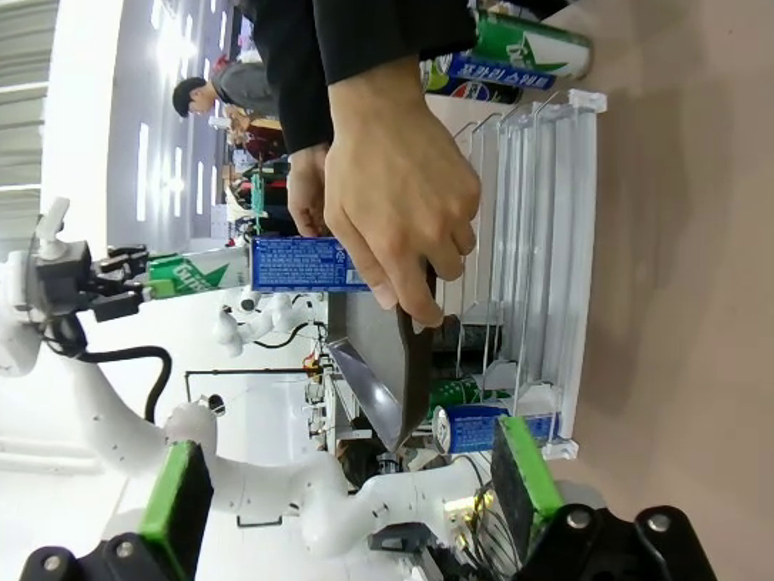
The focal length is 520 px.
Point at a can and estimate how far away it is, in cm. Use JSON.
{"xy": [463, 427], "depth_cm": 50.5}
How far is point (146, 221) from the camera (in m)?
4.75
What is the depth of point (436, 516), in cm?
106.7
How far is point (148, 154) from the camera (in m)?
4.66
